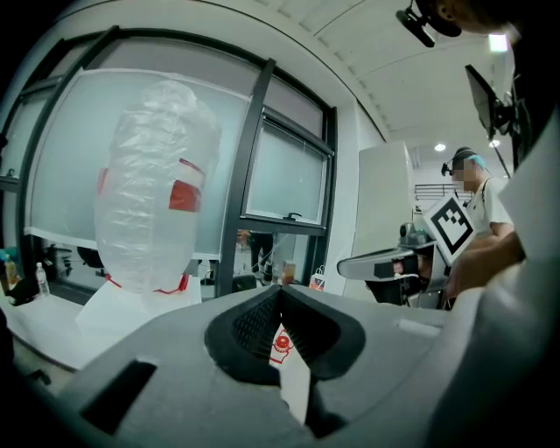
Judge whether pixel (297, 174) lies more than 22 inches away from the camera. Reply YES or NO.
YES
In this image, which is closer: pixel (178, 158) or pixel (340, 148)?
pixel (178, 158)
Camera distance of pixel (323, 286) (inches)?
~39.8 inches
